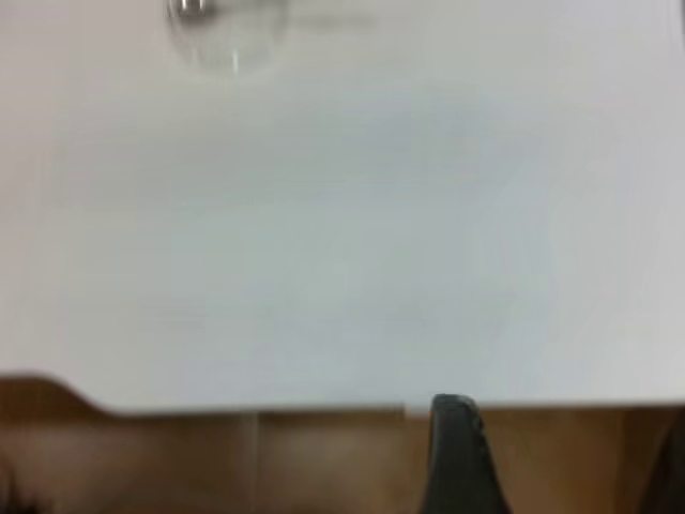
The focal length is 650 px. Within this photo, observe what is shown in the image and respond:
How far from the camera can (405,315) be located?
1.435 ft

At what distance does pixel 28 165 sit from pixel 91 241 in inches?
2.91

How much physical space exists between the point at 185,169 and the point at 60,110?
102 millimetres

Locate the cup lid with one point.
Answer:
(231, 38)

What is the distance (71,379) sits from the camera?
1.426ft

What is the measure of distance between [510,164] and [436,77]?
82mm

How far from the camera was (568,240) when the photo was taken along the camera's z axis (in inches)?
17.51

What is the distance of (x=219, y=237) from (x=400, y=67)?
17.8 cm

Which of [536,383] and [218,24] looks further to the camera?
[218,24]

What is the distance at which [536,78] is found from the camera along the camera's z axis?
0.467 metres

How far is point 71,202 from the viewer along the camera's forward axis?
46.0 cm

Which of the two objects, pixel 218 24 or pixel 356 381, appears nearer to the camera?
pixel 356 381

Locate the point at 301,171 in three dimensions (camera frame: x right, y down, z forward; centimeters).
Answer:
(-2.5, -6.4, 46.0)

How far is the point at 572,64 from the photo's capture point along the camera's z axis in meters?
0.468

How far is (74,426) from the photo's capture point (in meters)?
0.453

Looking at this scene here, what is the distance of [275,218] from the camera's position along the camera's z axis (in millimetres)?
454

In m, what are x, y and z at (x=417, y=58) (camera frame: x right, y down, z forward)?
(0.058, -0.148, 0.473)
